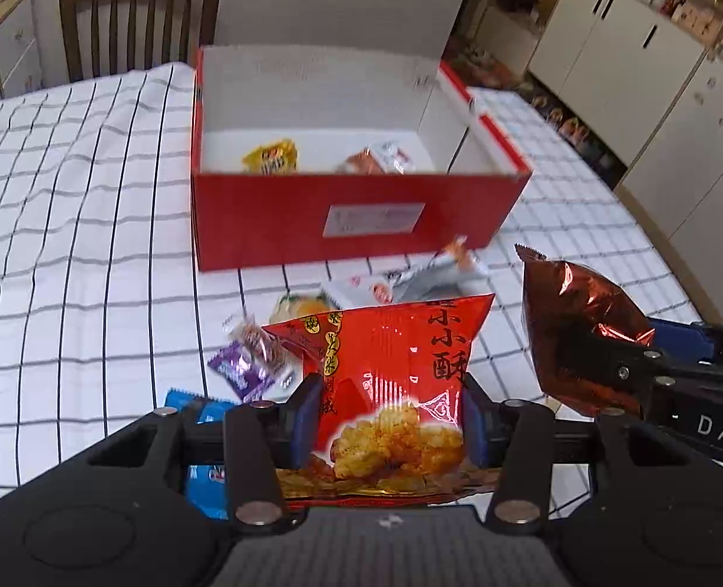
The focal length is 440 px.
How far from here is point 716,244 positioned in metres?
1.500

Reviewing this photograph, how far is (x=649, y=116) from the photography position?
169.4cm

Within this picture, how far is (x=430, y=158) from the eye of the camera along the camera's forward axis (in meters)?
0.508

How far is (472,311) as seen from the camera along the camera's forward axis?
154 mm

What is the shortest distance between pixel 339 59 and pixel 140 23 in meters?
0.854

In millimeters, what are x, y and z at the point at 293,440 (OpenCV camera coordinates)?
(-16, 35, 99)

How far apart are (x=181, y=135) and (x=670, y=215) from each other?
2121mm

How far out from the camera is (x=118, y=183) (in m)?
0.381

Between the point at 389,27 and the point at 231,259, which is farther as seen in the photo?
the point at 389,27

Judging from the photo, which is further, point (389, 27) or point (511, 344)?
point (389, 27)

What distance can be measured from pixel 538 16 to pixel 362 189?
9.185ft

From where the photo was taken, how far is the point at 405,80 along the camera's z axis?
46.7 cm

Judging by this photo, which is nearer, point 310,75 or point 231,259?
point 231,259

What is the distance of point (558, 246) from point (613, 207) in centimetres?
18.1

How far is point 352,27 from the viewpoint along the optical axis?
1.141 metres

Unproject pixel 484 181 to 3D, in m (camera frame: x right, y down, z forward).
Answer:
(0.098, -0.090, 0.337)

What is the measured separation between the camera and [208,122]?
439mm

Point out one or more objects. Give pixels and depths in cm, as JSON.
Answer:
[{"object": "red snack bag", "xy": [394, 386], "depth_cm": 13.6}, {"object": "checked cloth", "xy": [40, 251], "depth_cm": 31.5}]
